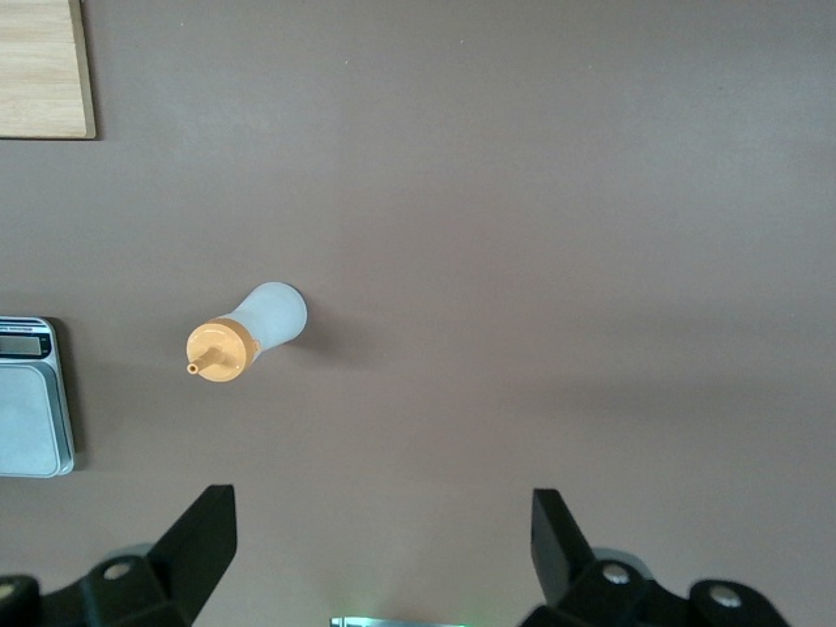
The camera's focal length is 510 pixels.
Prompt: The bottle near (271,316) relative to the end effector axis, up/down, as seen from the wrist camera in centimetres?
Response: up 2 centimetres

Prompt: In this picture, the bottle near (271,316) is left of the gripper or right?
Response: left

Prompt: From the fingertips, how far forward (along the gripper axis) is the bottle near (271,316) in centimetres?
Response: 33 centimetres

